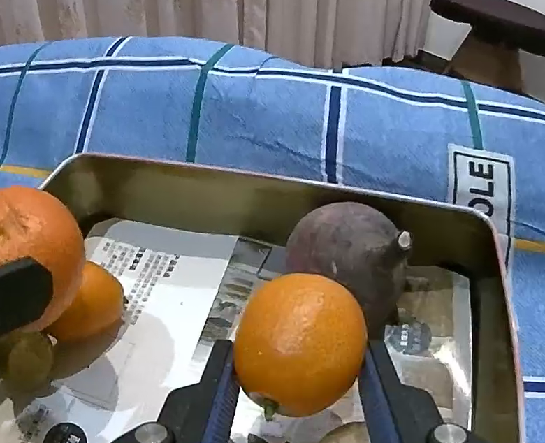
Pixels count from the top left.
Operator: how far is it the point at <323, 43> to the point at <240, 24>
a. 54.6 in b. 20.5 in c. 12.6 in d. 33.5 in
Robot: b
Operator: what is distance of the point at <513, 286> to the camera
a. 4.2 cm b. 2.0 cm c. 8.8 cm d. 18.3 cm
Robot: d
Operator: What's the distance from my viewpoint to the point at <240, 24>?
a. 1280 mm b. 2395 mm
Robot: a
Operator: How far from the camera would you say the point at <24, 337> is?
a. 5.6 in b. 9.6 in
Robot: a
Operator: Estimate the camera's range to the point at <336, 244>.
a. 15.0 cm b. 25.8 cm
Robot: a
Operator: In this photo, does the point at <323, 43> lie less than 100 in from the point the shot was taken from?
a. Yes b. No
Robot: a
